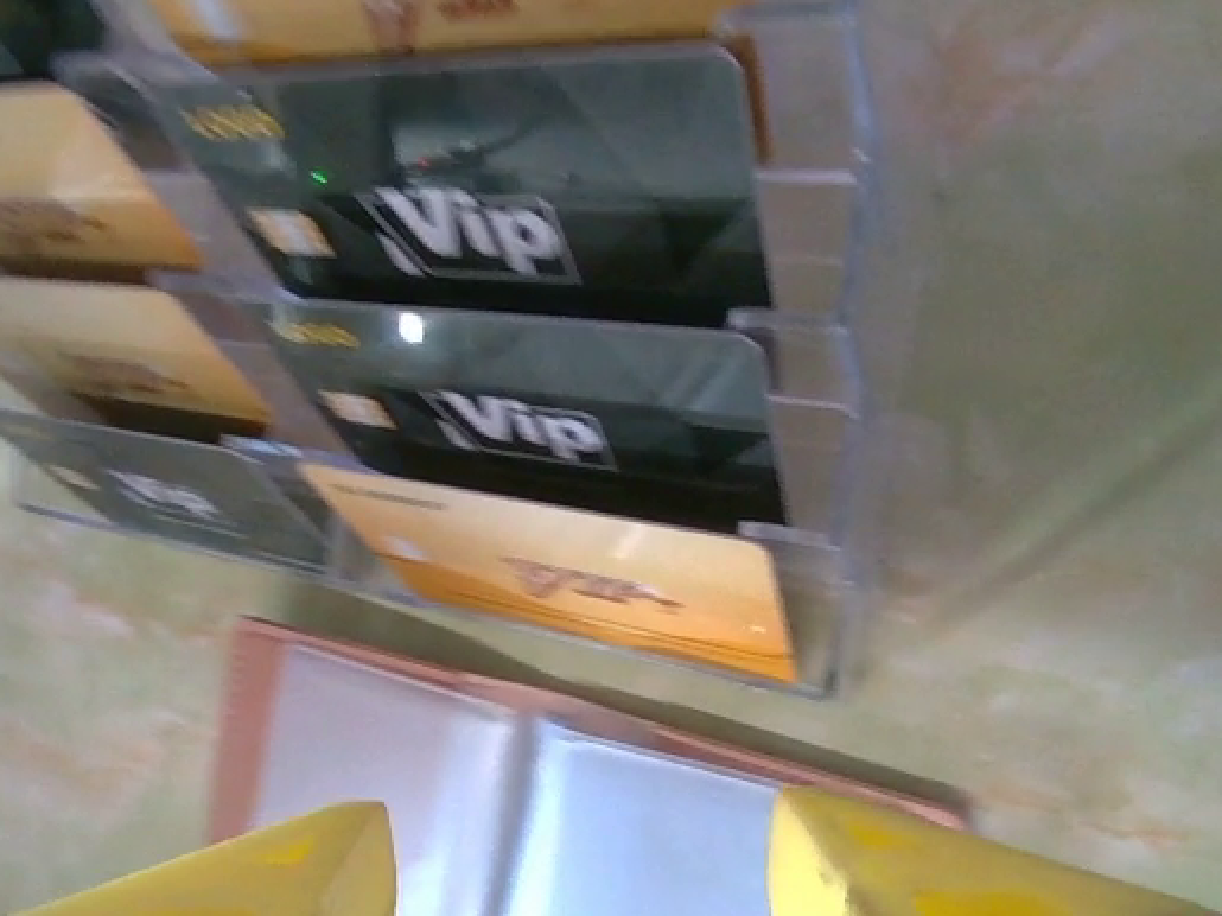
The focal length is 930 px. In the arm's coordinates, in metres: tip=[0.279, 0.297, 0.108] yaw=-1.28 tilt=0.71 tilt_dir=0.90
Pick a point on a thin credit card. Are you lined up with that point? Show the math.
Thin credit card: pixel (558, 183)
Where the gripper would land if lowered vertically: (793, 721)
Error right in the image ≈ -0.006 m
Error up in the image ≈ 0.076 m
Image right, in the arm's axes = (cos(yaw), sin(yaw)) = (cos(-1.28), sin(-1.28)) = (0.287, -0.958)
Image up, in the arm's axes = (-sin(yaw), cos(yaw)) = (0.958, 0.287)
Move = error right × image right + error up × image up = -0.006 × (0.287, -0.958) + 0.076 × (0.958, 0.287) = (0.071, 0.028) m
Goal = tip + move = (0.279, 0.297) + (0.071, 0.028) = (0.350, 0.325) m
Length of the move = √(0.071² + 0.028²) = 0.076 m
Lined up (within 0.02 m)? 0.076 ≥ 0.02, so no
